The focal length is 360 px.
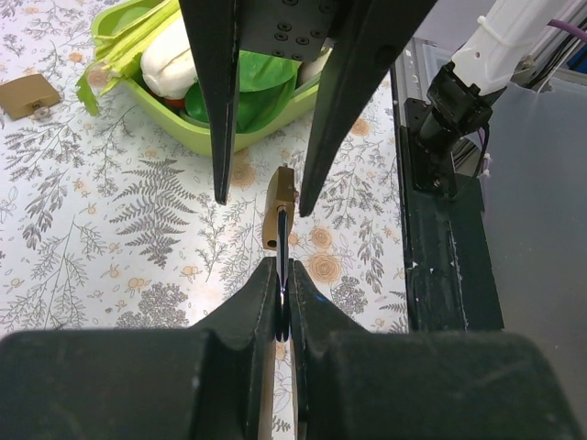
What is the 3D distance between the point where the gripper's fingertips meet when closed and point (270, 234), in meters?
0.018

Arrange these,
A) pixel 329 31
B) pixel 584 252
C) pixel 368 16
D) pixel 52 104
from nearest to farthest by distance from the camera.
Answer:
pixel 368 16
pixel 329 31
pixel 52 104
pixel 584 252

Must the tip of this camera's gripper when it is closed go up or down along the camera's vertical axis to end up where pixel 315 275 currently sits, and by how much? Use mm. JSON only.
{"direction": "down", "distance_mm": 46}

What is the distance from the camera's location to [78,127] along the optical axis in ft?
1.579

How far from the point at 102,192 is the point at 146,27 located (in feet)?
0.686

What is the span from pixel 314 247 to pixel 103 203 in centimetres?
26.5

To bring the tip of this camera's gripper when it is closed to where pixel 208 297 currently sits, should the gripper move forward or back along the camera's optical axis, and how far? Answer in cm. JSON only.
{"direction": "forward", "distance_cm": 25.5}

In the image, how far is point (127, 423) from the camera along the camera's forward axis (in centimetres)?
2.9

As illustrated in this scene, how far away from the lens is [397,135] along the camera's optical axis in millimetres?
592

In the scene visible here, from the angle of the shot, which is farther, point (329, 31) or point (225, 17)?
point (329, 31)

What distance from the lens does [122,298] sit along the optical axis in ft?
1.267

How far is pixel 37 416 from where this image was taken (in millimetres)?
29

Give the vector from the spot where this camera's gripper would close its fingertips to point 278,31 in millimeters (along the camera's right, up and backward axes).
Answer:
(-2, 104, -12)

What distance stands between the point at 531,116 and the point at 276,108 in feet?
1.854

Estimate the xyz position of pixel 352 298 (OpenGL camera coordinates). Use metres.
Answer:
(0.080, -0.091, -0.436)

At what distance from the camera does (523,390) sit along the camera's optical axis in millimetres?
31

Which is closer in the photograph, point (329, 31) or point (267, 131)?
point (329, 31)

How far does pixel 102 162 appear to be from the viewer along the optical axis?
0.463 m

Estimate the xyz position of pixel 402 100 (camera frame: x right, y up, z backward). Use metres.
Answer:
(0.207, 0.220, -0.640)

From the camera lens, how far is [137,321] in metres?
0.378

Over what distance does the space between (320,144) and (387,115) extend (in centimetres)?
51.2

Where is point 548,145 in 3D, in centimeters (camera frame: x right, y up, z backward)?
(48.4, 14.5, -65.8)

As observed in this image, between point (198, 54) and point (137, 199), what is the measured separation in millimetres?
358

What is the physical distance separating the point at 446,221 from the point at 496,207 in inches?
4.09

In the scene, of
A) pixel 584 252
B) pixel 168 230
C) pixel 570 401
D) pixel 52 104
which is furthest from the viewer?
pixel 584 252

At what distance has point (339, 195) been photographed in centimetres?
50.9

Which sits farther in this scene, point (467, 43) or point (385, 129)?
point (385, 129)
